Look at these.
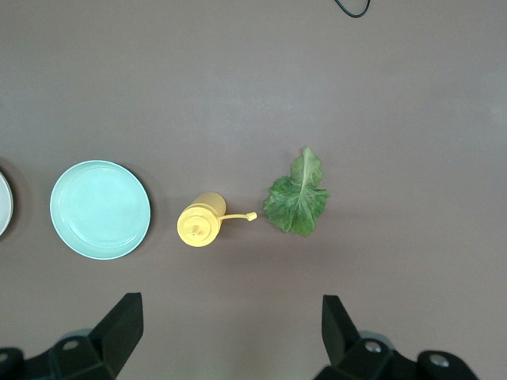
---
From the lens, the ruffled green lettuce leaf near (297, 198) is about 0.59 m away.
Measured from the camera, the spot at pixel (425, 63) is 0.57 m away.
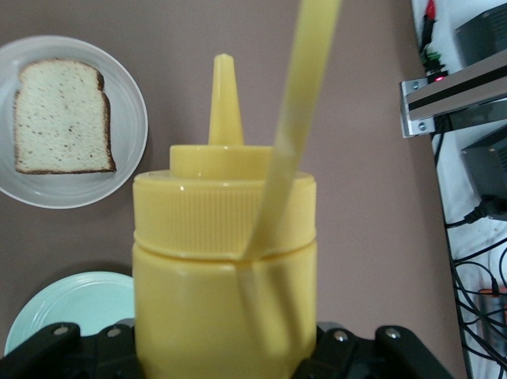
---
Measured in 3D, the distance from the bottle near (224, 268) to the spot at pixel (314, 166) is 0.37 m.
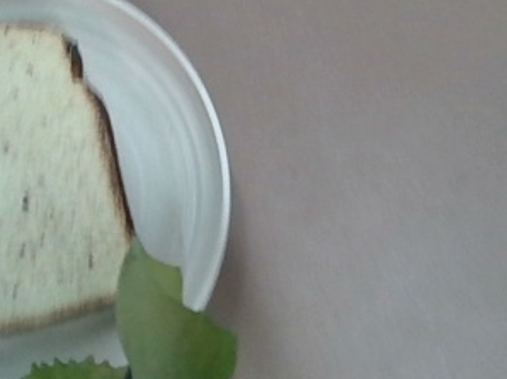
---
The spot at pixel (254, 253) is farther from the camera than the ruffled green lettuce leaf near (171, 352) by 0.16 m.
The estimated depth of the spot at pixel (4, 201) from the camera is 0.28 m.
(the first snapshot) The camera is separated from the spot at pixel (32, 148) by 0.61 m.
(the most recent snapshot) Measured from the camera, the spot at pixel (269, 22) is 0.31 m away.
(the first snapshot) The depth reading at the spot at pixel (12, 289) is 0.65 m.
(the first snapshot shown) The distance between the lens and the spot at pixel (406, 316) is 0.64 m.
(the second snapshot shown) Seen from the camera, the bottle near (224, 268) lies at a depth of 0.07 m.
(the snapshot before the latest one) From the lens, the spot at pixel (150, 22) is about 0.39 m away.
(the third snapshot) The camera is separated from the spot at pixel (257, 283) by 0.30 m.
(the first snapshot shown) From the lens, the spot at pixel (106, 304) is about 0.65 m away.
